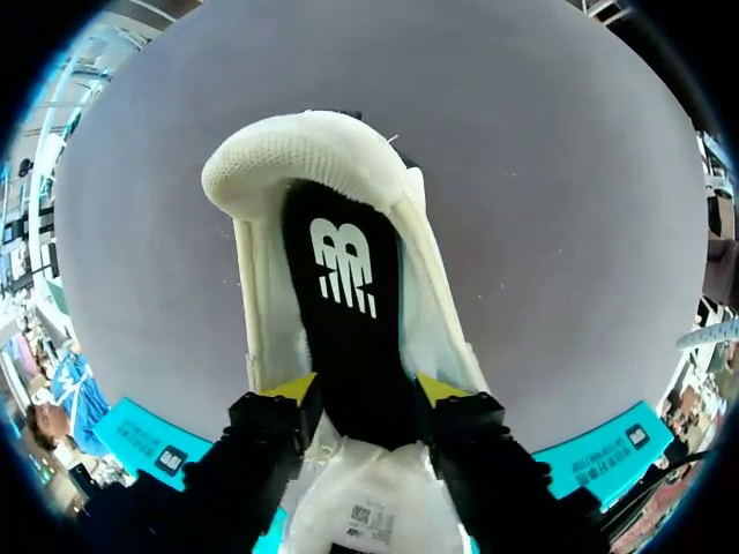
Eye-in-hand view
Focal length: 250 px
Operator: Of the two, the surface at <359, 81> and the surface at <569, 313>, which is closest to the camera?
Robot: the surface at <359, 81>
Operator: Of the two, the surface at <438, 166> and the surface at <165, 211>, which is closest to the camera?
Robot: the surface at <438, 166>
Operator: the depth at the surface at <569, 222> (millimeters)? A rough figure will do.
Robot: around 144 millimeters
